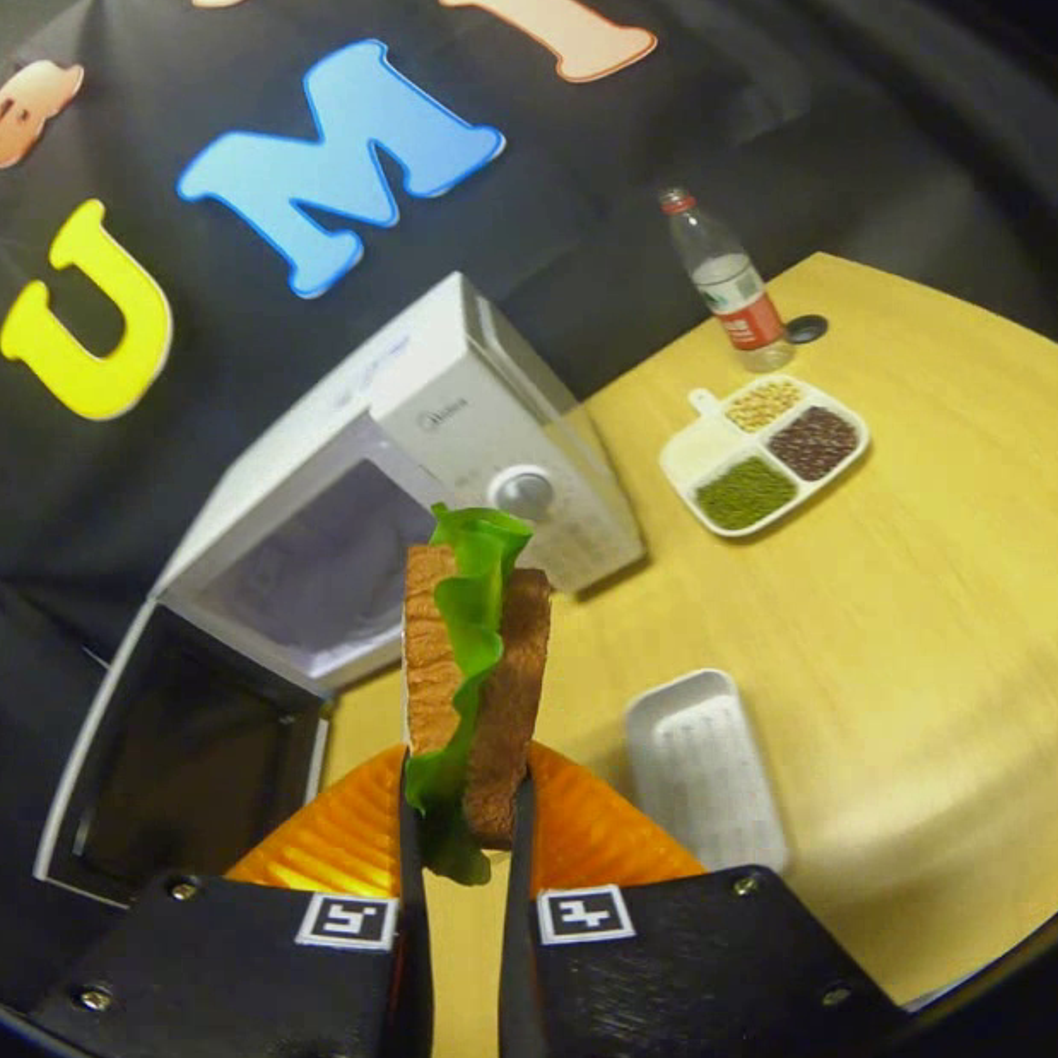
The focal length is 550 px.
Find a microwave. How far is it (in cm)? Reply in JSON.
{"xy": [443, 417], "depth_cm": 33.4}
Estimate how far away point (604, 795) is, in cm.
9.9
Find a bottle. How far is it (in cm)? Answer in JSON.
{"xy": [708, 246], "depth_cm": 38.8}
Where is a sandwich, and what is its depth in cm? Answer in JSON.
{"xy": [474, 602], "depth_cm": 11.5}
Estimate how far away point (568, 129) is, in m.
0.484
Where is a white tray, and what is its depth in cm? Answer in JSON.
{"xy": [708, 443], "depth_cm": 44.6}
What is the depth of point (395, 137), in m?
0.497
